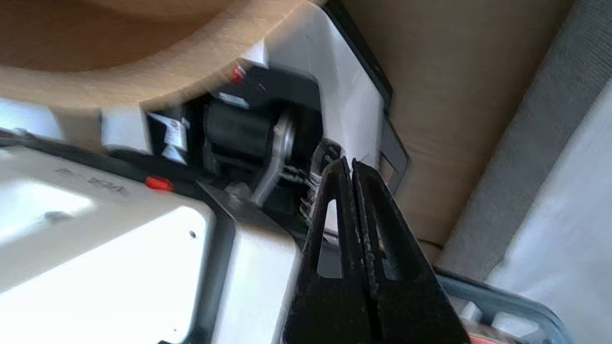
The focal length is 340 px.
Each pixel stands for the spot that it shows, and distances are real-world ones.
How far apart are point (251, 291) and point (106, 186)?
149 millimetres

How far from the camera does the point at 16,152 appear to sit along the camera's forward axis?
0.305m

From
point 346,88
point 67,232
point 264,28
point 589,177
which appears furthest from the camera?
point 346,88

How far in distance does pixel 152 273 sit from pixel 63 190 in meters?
0.093

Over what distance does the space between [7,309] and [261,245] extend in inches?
6.32

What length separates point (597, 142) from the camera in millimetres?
347

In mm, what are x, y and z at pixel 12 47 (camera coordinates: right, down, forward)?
(-163, -70, 196)

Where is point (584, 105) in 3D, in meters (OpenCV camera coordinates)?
(0.321, -0.077, 0.385)

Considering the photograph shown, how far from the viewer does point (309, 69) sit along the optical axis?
544 mm

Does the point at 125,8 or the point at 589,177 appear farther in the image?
the point at 589,177

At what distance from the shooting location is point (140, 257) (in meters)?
0.243

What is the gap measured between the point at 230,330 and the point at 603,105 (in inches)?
17.18

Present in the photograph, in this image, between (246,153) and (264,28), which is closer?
(264,28)

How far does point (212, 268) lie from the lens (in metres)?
0.304

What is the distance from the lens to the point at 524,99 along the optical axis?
0.582m

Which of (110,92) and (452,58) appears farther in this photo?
(452,58)

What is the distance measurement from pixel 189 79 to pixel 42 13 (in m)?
0.167

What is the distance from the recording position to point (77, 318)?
0.197 meters

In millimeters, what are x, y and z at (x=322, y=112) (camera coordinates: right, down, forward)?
(29, -103, 597)

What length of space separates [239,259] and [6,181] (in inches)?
7.01

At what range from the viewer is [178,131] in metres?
0.729

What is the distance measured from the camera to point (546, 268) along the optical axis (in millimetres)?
394

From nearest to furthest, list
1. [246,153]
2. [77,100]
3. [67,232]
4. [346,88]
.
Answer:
1. [77,100]
2. [67,232]
3. [346,88]
4. [246,153]
